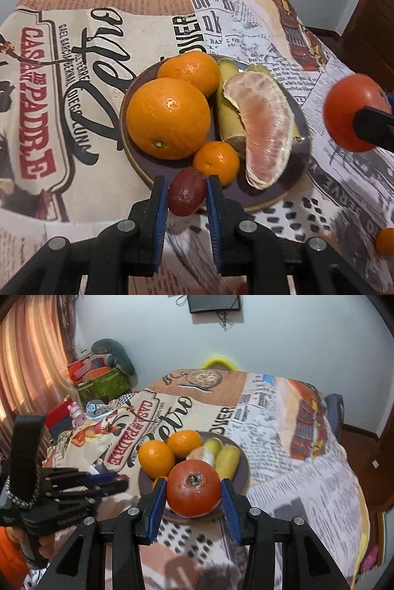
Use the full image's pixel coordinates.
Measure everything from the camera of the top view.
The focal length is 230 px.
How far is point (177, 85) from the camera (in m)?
0.169
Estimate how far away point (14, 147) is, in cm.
16.6
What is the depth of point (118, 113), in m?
0.227
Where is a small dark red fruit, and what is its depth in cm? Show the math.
Pixel: (185, 191)
Edge pixels: (171, 181), (202, 204)
Size in pixels = √((202 − 171)² + (204 − 181)²) = 39 px
Actual size ≈ 2.0 cm
Distance = focal length × actual size / size in pixels = 230 × 2.0 / 39 = 11.8 cm
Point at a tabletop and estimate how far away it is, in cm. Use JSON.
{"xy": [1, 115], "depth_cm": 18.2}
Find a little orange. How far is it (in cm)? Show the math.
Pixel: (215, 162)
Edge pixels: (199, 150), (238, 171)
Size in pixels = √((238 − 199)² + (171 − 150)²) = 44 px
Actual size ≈ 3.6 cm
Distance = focal length × actual size / size in pixels = 230 × 3.6 / 44 = 18.8 cm
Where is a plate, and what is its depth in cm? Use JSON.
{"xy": [277, 198], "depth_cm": 17.3}
